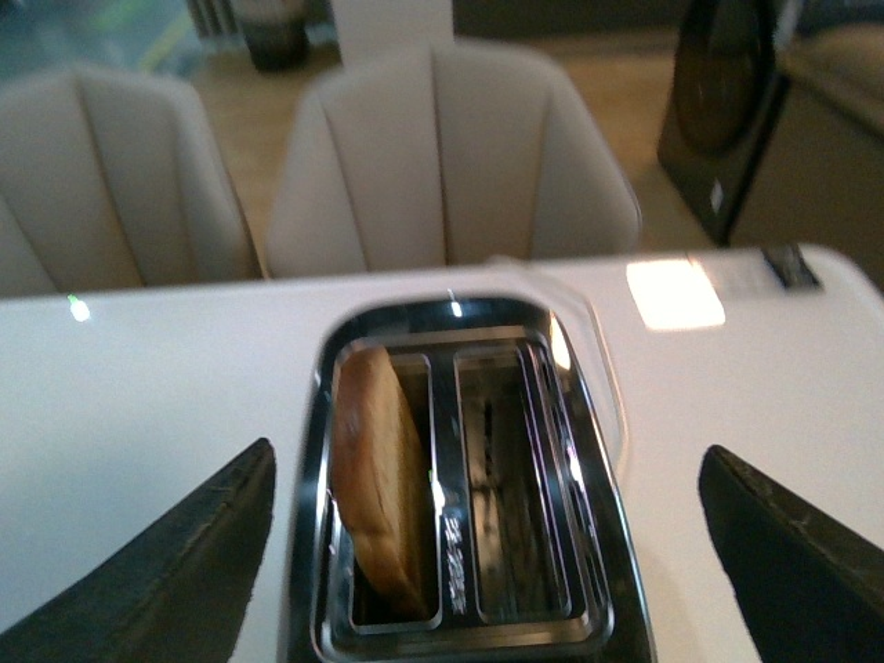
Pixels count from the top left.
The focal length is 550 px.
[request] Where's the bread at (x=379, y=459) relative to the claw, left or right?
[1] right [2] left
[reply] [2] left
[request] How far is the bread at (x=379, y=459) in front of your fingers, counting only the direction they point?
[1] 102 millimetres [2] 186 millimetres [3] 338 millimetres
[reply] [1] 102 millimetres
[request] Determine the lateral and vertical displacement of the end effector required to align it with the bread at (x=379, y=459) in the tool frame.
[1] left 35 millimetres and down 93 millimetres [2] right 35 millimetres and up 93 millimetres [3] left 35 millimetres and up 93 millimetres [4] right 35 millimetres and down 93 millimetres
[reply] [1] left 35 millimetres and down 93 millimetres
